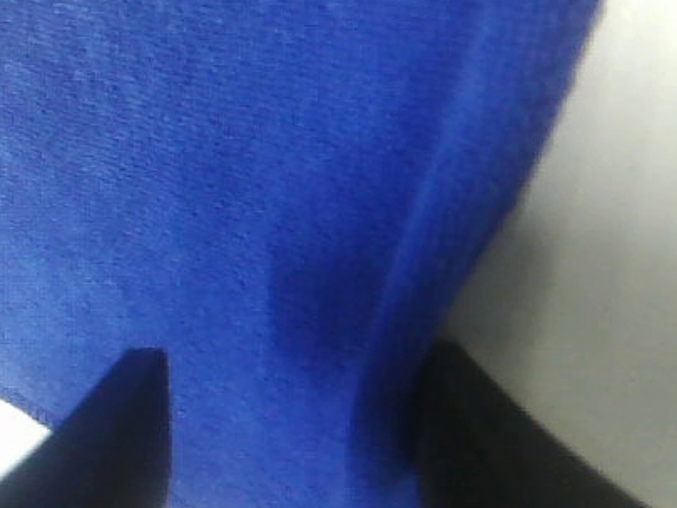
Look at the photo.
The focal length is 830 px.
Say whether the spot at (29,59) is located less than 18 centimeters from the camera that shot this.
Yes.
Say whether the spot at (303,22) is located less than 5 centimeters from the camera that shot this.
No.
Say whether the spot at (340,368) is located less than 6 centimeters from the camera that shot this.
No.
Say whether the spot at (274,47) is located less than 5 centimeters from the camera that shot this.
No.
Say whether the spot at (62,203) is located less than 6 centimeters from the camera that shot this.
No.
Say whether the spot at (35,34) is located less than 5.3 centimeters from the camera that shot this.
No.
